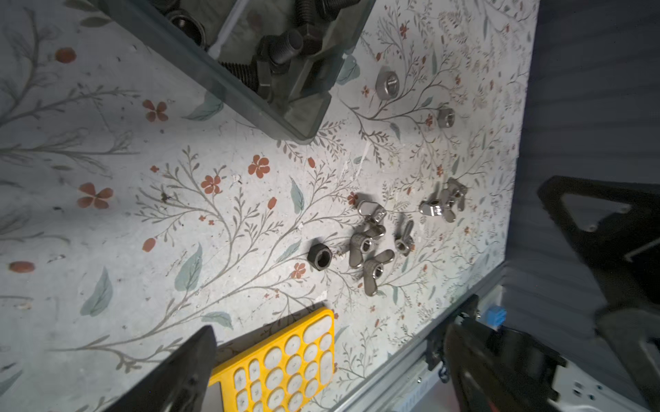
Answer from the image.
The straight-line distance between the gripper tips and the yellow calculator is 14.3cm.
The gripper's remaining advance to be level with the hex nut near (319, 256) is 11.9cm.
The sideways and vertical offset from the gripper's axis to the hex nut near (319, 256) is 0.8cm left and 5.4cm down.
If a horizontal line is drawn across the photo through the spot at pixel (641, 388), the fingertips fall above it.
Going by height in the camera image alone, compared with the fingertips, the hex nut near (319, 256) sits higher.
